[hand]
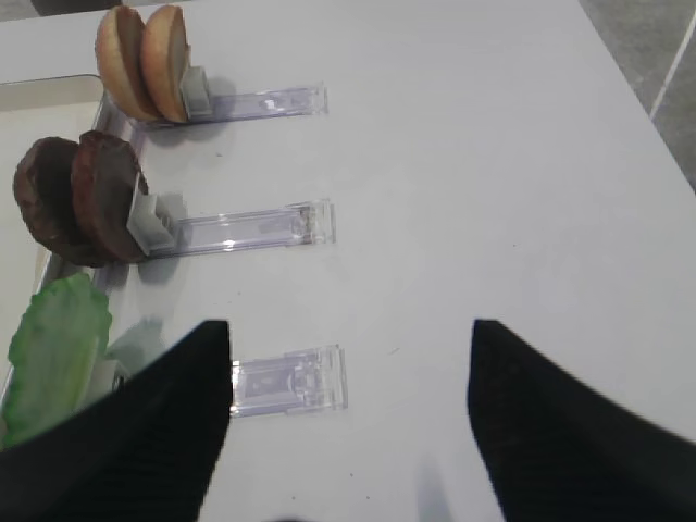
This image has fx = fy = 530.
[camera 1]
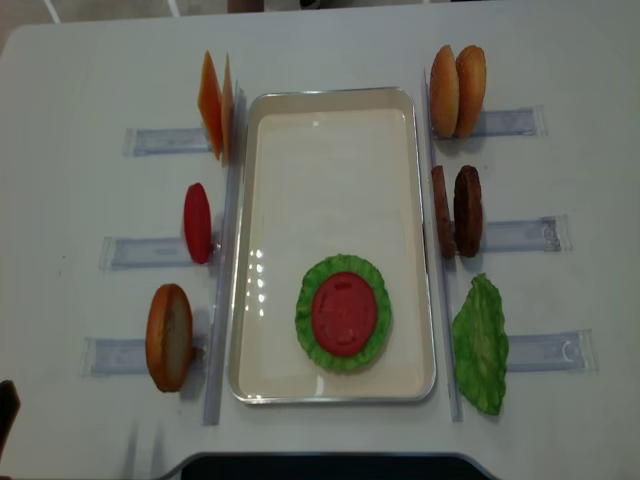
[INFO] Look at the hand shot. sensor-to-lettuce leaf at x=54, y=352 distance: 0.269 metres.
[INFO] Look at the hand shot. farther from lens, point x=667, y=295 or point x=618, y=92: Point x=618, y=92.
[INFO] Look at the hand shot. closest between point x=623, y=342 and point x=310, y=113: Point x=623, y=342.
